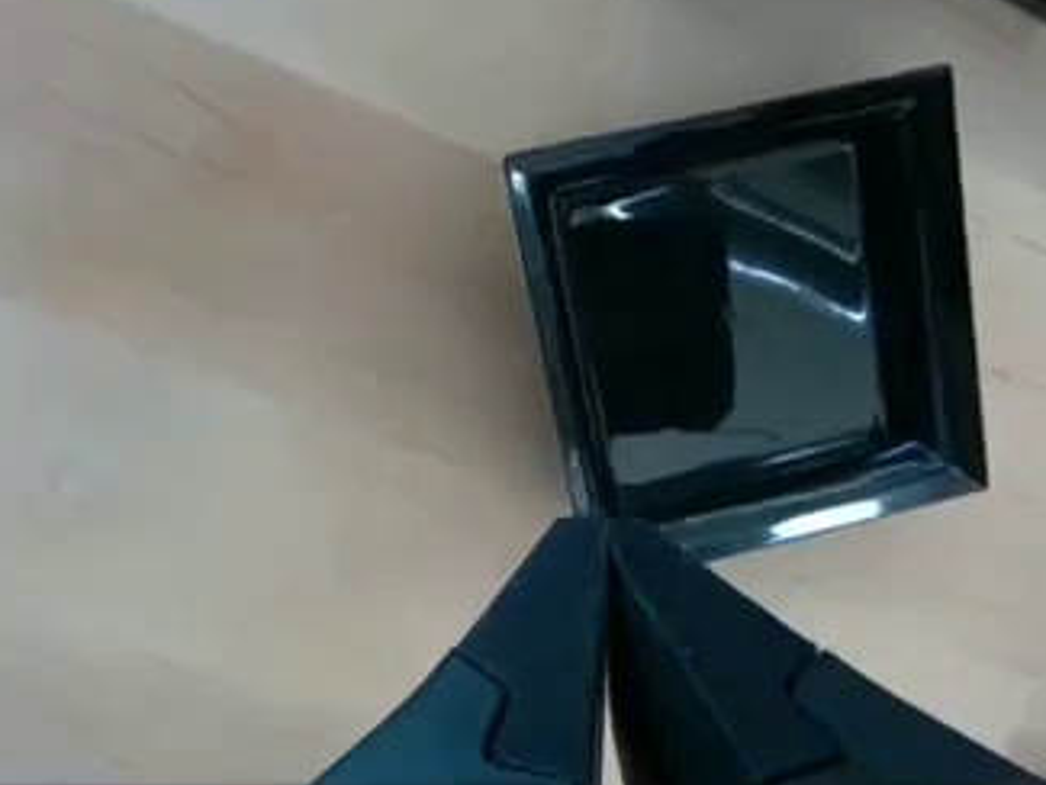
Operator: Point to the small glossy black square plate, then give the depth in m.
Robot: <754, 307>, 0.16 metres
